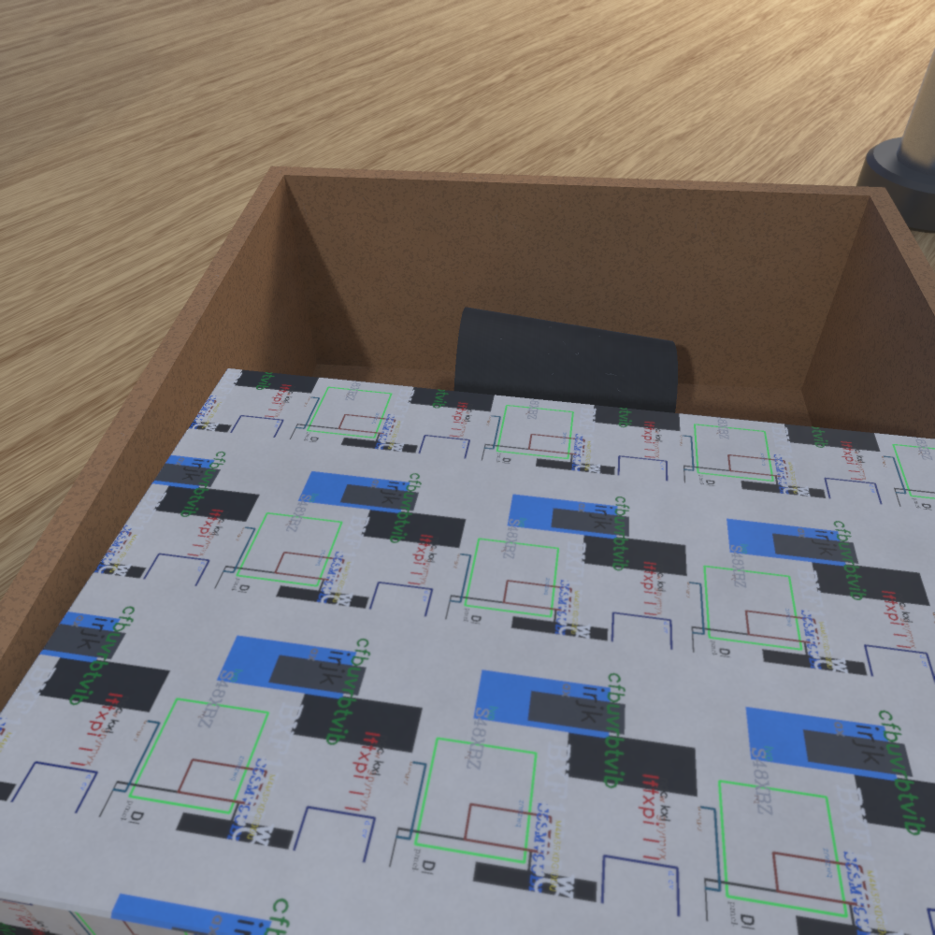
Which is the more faraway one, the spot at pixel [375, 712] or the spot at pixel [222, 230]? Use a full sentence.
Of the spot at pixel [375, 712] and the spot at pixel [222, 230], the more distant from the viewpoint is the spot at pixel [222, 230].

Depth reading at the spot at pixel [543, 580], in centimeters? Roughly is fine. Use a full sentence.
The z-distance from the camera to the spot at pixel [543, 580] is 20 centimeters.

Which of the spot at pixel [16, 6] and the spot at pixel [379, 355] is at the front, depth-wise? Use a full sentence.
Of the spot at pixel [16, 6] and the spot at pixel [379, 355], the camera is closer to the spot at pixel [379, 355].

depth of the spot at pixel [377, 269]
(Unit: centimeters) Roughly is fine. Use a full sentence.
The spot at pixel [377, 269] appears at a camera distance of 44 centimeters.

